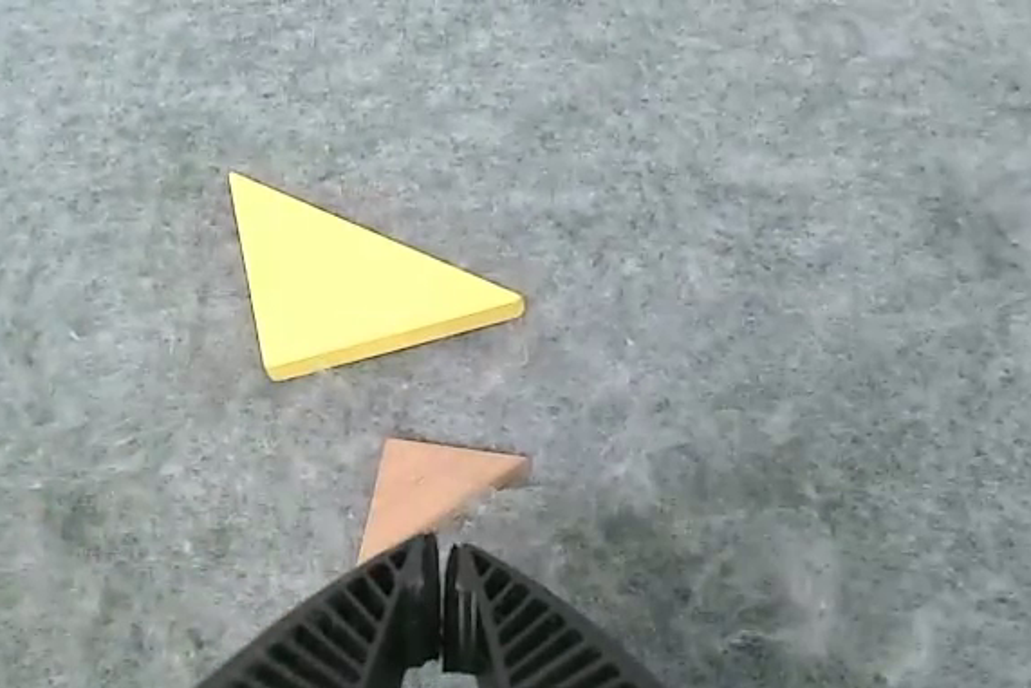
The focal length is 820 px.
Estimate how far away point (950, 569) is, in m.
0.188
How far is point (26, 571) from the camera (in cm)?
19.7
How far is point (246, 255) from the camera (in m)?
0.230
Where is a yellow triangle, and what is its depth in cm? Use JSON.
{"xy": [349, 278], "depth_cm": 22.3}
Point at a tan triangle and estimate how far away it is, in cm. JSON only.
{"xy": [432, 492], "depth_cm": 19.7}
